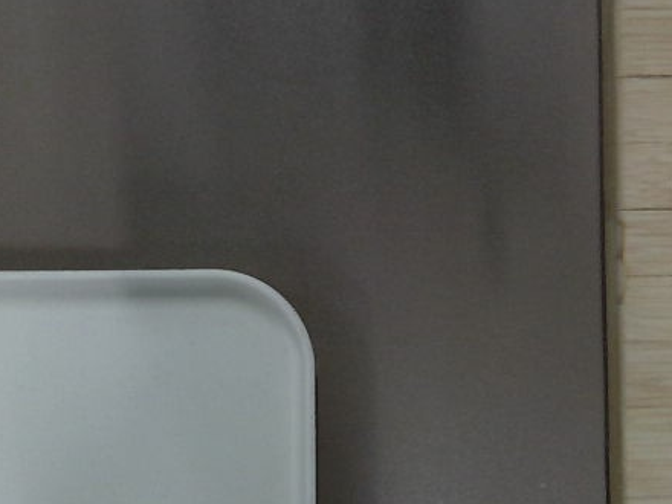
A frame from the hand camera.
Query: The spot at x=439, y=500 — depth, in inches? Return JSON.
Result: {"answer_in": 10.0}
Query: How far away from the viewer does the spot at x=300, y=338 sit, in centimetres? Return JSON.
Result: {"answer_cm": 25.0}
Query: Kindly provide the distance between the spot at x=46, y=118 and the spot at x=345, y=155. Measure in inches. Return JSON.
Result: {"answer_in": 4.3}
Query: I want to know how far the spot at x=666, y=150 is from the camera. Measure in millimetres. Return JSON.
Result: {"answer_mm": 233}
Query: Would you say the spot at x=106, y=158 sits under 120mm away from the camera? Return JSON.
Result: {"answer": false}
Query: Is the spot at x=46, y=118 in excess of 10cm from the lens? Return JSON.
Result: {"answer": true}
